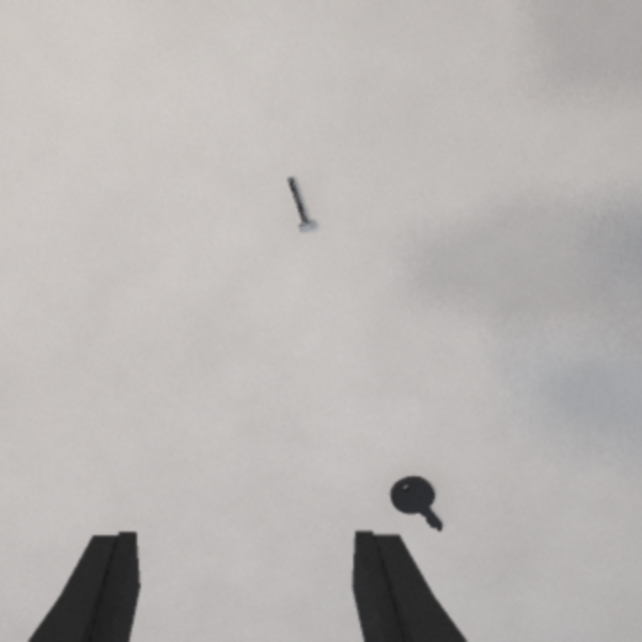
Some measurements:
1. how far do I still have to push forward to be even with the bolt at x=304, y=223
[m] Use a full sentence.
Ignoring sideways offset, the bolt at x=304, y=223 is ahead of the fingertips along the tool axis by 0.229 m.
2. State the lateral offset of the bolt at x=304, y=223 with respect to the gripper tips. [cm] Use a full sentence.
The arm's lateral step to align the jaws with the bolt at x=304, y=223 is 2.8 cm right.
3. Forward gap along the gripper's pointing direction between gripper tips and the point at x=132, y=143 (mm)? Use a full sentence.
The approach-axis offset between the TCP and the point at x=132, y=143 is 233 mm.
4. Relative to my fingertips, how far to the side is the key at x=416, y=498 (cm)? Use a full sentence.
To be in line with the key at x=416, y=498, the fingertips should slide 9.6 cm right.
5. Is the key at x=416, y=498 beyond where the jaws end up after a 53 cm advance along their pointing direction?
no
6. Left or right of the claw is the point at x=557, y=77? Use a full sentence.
In the photo, the point at x=557, y=77 is found to the right of the gripper.
